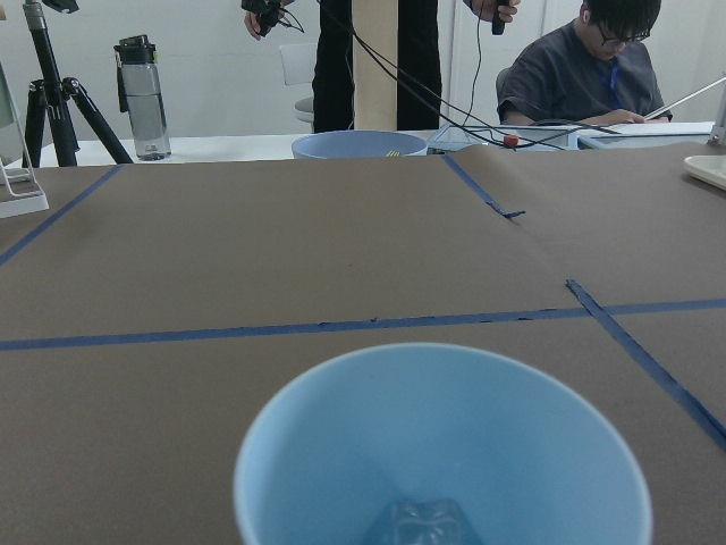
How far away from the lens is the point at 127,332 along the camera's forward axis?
0.31m

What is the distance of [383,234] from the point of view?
438 mm

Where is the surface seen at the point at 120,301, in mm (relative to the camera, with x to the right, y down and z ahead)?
(-157, 17, 341)

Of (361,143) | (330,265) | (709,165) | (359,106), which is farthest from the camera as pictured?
(359,106)

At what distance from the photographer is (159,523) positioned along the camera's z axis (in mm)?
192

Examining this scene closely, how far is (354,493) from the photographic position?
0.579ft

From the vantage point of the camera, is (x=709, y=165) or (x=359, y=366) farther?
(x=709, y=165)

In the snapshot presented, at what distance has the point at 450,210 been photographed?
19.19 inches

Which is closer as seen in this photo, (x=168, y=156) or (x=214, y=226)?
(x=214, y=226)

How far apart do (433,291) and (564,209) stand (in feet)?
0.68

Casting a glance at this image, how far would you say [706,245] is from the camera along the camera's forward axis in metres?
0.41

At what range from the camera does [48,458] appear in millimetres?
221

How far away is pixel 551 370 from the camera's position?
270 mm

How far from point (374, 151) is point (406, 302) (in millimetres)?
546

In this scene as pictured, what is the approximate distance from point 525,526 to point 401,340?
0.473 ft

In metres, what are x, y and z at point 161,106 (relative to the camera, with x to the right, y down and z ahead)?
(-0.411, -0.345, 1.074)

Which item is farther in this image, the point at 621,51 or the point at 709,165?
the point at 621,51

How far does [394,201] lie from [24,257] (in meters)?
0.32

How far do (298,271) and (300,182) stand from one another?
22.3 cm

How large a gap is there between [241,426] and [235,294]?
127 mm

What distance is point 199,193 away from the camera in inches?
21.23

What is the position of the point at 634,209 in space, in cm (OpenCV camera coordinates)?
(25.0, -6.1, 48.6)

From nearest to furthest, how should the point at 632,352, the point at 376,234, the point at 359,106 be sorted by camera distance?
1. the point at 632,352
2. the point at 376,234
3. the point at 359,106
